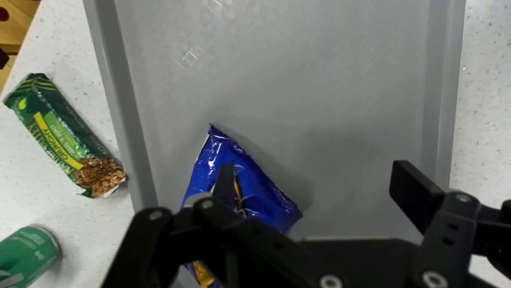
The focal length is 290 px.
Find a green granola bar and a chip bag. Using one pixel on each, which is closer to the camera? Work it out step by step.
Green granola bar: at (51, 128), depth ≈ 28.0 cm
Chip bag: at (259, 196), depth ≈ 24.7 cm
Compare the depths: 24.7 < 28.0
Answer: chip bag
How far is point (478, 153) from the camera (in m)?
0.268
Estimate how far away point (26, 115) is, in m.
0.280
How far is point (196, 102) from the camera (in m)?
0.279
